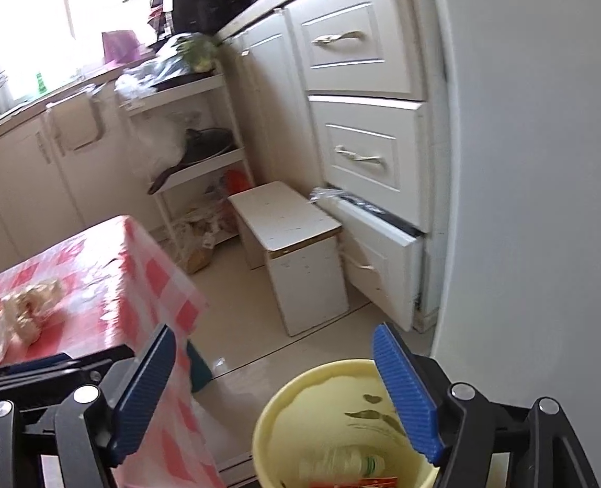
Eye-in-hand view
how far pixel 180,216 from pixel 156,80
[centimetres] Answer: 53.0 centimetres
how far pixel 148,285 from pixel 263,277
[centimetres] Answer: 55.0 centimetres
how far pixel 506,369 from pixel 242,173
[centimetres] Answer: 104.8 centimetres
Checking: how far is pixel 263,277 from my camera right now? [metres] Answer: 0.978 metres
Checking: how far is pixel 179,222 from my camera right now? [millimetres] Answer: 1130 millimetres
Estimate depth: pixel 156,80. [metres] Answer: 0.852 metres
